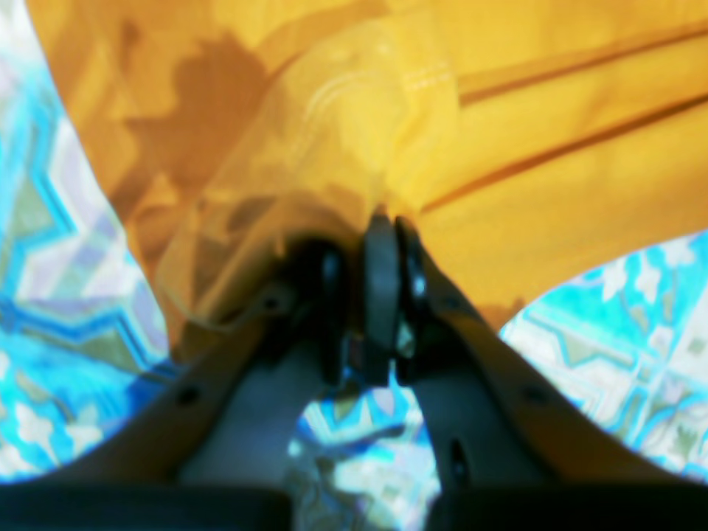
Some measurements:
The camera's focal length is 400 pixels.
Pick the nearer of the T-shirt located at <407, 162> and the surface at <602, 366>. The T-shirt located at <407, 162>, I think.
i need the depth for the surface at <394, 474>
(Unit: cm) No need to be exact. Its depth is about 17 centimetres.
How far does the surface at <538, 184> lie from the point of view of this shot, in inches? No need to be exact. That's 5 inches.
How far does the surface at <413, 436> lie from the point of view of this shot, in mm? 166 millimetres from the camera.
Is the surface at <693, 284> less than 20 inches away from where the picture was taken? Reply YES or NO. YES
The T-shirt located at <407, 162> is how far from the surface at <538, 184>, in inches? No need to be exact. Straight line: 2 inches.
